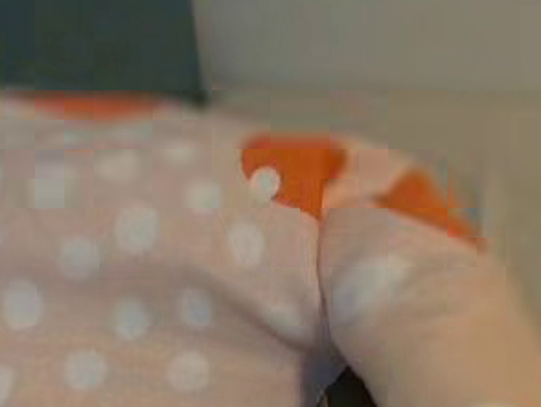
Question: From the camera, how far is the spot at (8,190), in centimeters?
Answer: 10.6 cm

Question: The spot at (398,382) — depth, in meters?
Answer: 0.080 m

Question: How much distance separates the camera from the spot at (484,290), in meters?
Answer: 0.090 m

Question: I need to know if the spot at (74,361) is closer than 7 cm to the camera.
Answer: no

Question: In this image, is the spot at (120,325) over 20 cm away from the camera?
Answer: no

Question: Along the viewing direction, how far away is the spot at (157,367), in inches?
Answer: 3.9 in

